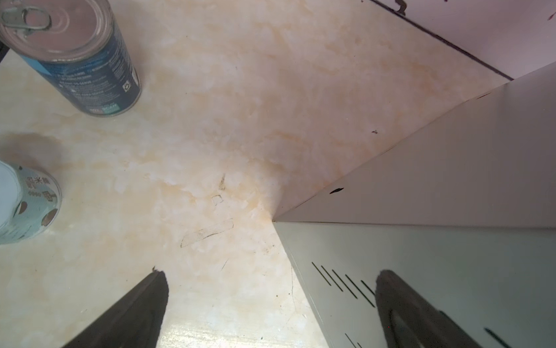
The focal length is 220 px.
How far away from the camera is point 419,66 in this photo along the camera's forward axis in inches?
19.38

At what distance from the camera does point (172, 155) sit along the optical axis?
29.0cm

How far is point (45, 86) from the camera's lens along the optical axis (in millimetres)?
254

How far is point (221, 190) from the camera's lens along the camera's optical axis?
1.000 feet

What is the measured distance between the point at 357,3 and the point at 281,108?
0.311 metres

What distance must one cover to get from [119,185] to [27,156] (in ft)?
0.322

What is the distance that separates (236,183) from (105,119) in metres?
0.183

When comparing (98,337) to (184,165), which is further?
(184,165)

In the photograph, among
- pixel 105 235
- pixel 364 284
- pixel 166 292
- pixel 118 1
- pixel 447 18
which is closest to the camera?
pixel 166 292

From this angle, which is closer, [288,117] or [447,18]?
[288,117]

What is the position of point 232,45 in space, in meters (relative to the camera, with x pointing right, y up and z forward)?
(-0.073, 0.196, 0.346)

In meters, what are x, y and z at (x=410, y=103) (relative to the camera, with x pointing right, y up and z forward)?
(0.272, 0.136, 0.461)

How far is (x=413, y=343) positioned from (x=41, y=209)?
31.4cm

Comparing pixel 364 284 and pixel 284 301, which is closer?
pixel 364 284

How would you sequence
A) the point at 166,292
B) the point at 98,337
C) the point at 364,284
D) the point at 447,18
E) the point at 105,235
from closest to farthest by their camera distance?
the point at 98,337 → the point at 166,292 → the point at 364,284 → the point at 105,235 → the point at 447,18

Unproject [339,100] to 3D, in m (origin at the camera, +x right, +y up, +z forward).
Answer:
(0.111, 0.126, 0.400)

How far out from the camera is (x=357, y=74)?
42.5 cm

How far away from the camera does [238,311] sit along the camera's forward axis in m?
0.288

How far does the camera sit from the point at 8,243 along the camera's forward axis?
0.213 m

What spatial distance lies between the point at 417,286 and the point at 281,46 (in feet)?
1.217

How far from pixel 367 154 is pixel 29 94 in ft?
1.582

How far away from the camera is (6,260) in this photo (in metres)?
0.222

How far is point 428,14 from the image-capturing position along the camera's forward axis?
0.532 meters
